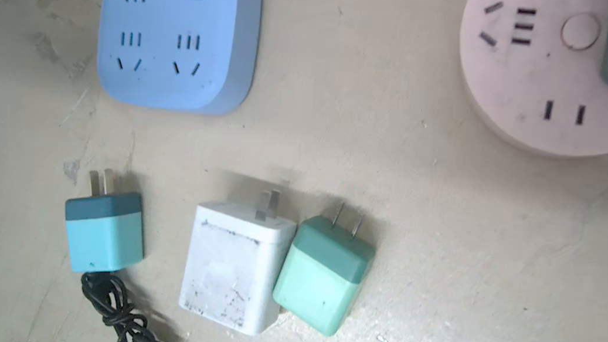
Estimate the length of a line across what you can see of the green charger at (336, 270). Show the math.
Physical size ≈ 4.1 cm
Edges: (290, 249), (361, 282)
Apparent size = √((361 − 290)² + (282 − 249)²) = 78 px
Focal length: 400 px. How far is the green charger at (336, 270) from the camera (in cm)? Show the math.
Depth = focal length × physical size / apparent size = 400 × 4.1 / 78 = 21.0 cm
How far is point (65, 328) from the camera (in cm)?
28.9
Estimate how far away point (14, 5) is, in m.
0.313
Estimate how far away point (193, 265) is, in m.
0.222
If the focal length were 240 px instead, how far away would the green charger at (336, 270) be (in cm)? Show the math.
Depth = focal length × physical size / apparent size = 240 × 4.1 / 78 = 12.6 cm
